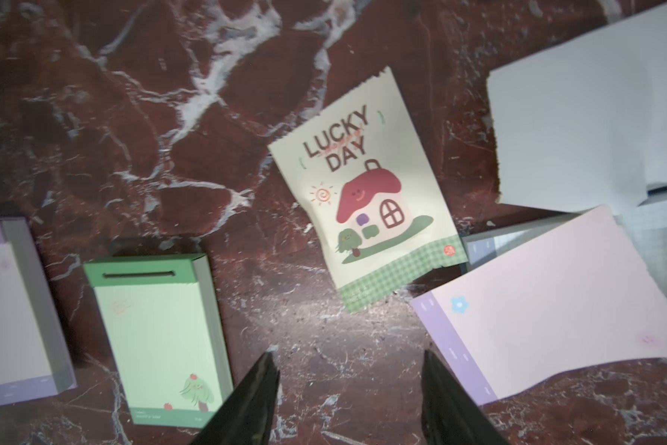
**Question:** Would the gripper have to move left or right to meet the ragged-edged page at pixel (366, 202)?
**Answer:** right

